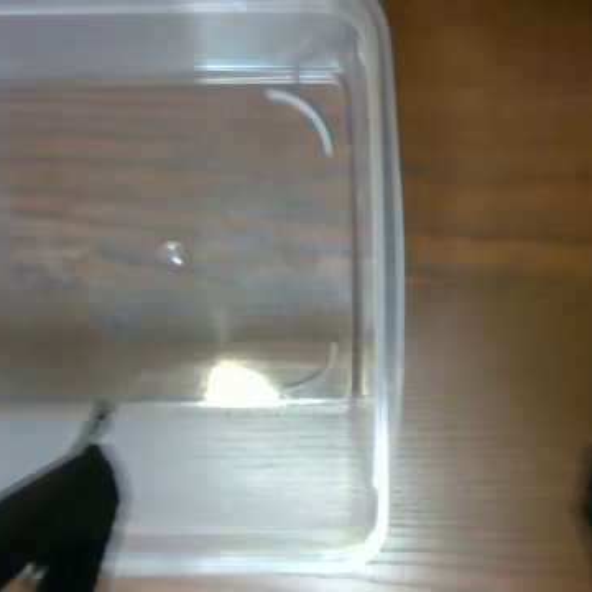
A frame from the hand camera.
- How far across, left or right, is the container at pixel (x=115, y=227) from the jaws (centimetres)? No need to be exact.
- left 11 cm
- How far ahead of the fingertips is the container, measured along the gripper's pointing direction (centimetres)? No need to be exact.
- 17 cm
